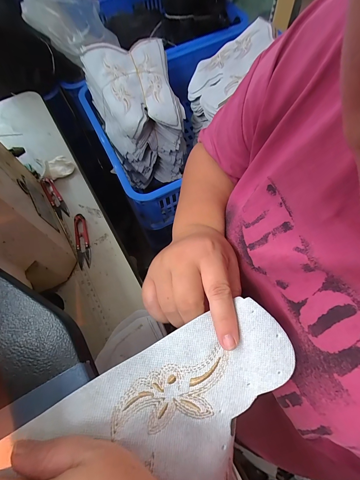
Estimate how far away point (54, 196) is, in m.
0.457
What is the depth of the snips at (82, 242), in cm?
42.3
